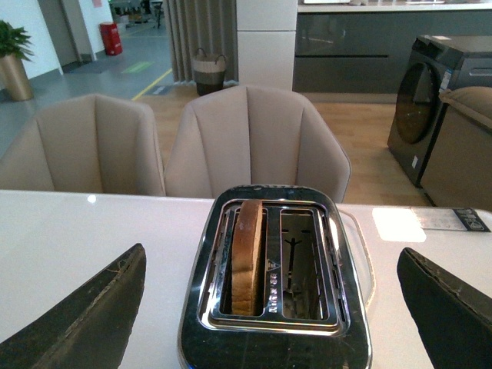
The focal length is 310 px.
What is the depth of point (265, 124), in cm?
86.9
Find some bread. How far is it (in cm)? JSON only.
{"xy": [247, 237], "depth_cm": 27.5}
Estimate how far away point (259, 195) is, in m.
0.382
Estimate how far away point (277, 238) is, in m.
0.320
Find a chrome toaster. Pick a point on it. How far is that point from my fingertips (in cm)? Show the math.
Where the fingertips would meet: at (270, 256), depth ≈ 10.0 cm
Chrome toaster: at (310, 324), depth ≈ 23.7 cm
Ahead = object depth − fingertip depth = 23.7 − 10.0 = 13.7 cm
Right of the fingertips ≈ 4.2 cm
Down from the fingertips ≈ 8.4 cm
Total distance = √(ahead² + right² + down²) = √(13.7² + 4.2² + 8.4²) = 16.6 cm
